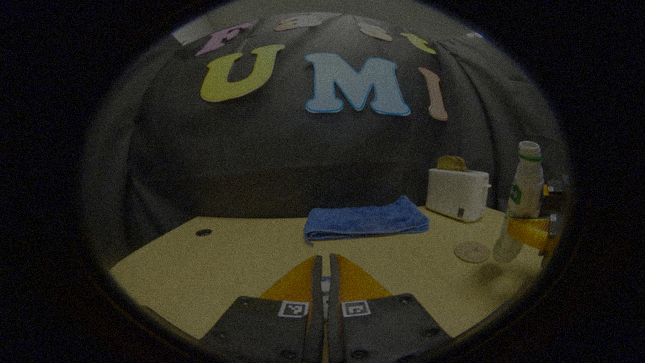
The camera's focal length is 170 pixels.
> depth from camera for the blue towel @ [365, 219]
Approximately 436 mm.
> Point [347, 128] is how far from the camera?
That's 503 mm.
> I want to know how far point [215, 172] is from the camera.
Somewhere near 476 mm.
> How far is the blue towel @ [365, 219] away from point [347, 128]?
roughly 326 mm
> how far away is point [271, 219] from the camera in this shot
Roughly 544 mm.
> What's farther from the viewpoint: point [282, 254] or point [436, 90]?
My answer is point [436, 90].
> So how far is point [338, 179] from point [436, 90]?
It's about 677 mm.
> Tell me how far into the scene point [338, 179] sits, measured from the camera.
It's about 532 mm away.
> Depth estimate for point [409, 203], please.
Close to 469 mm.
